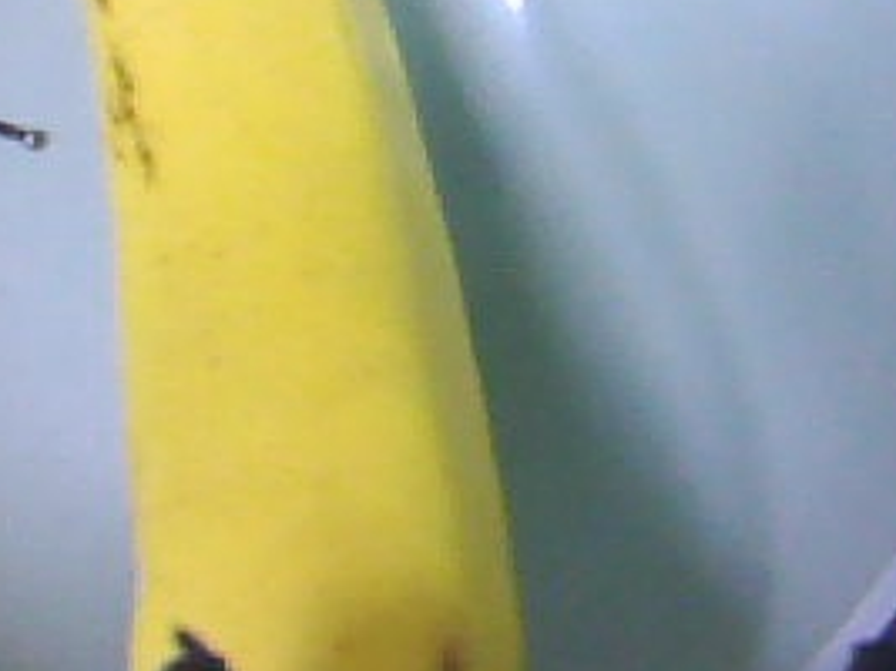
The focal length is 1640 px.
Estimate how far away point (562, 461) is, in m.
0.21
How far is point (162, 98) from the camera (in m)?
0.18
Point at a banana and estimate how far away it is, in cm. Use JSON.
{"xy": [310, 454], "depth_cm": 15.9}
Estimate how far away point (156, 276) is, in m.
0.18
